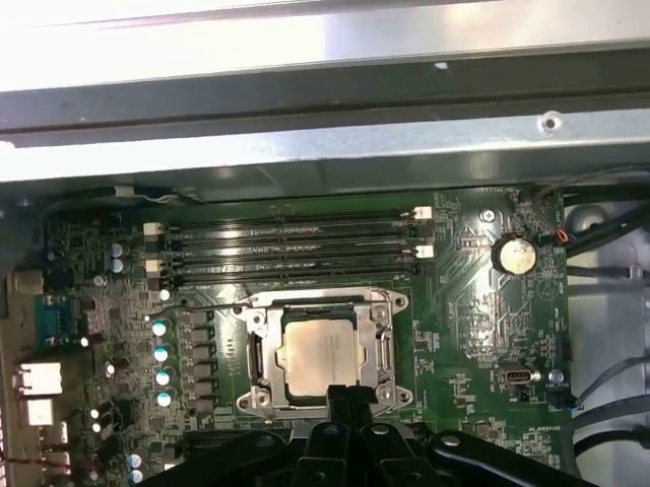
The camera sees the cpu near (320, 355) at a depth of 23.2 centimetres.
Measured point to point, the cpu near (320, 355) and the spot at (373, 123) are 17.2 centimetres apart.
The actual distance between the spot at (294, 258) and the spot at (594, 219) is close to 18.7 centimetres.
Relative to the camera, the spot at (294, 258) is deeper than the spot at (315, 82) by 15.3 centimetres.
The camera depth at the spot at (373, 123) is 8.4 centimetres.
From the look of it, the spot at (161, 271) is 23.1 centimetres from the camera.
Relative to the camera, the spot at (496, 376) sits at a depth of 23.7 centimetres.
